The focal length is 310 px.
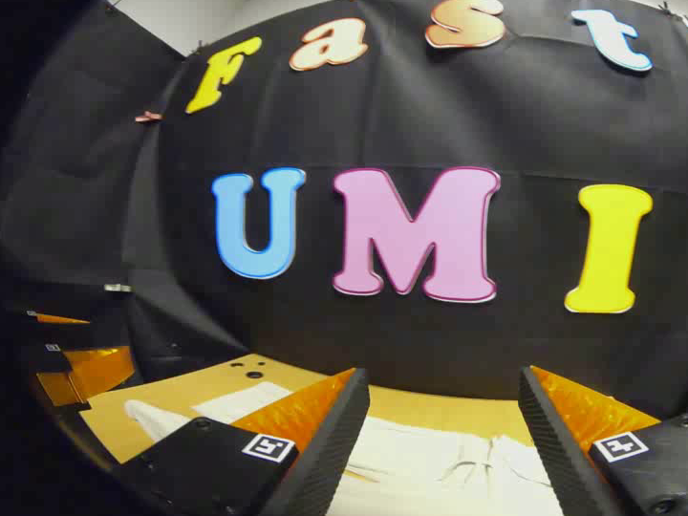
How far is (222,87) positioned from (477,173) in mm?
822

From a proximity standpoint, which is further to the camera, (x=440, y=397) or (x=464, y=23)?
(x=440, y=397)

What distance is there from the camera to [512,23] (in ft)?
1.33

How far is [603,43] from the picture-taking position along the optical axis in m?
0.31

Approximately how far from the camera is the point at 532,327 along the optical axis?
53.0 centimetres

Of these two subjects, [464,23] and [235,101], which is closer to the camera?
[464,23]

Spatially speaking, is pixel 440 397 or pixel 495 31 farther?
pixel 440 397

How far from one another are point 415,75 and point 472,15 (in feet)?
0.78

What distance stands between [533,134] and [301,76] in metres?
0.59

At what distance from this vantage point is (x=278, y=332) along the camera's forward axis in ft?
2.80

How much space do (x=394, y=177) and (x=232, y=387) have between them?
0.73 m

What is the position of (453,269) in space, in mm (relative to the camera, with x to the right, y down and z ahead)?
(217, 29, 583)

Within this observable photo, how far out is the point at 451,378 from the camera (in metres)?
0.66

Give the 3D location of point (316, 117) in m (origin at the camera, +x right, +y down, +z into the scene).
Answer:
(-0.086, -0.367, 0.654)

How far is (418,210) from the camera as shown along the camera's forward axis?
0.60 metres

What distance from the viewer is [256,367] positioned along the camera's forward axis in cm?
87.8

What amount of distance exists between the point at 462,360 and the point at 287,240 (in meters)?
0.53

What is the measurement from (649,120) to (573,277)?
42.2 cm

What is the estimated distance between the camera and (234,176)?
2.532ft

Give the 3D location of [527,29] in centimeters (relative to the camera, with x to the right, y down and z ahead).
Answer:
(34.1, -57.4, 39.2)

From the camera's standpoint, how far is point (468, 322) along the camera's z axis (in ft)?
1.96
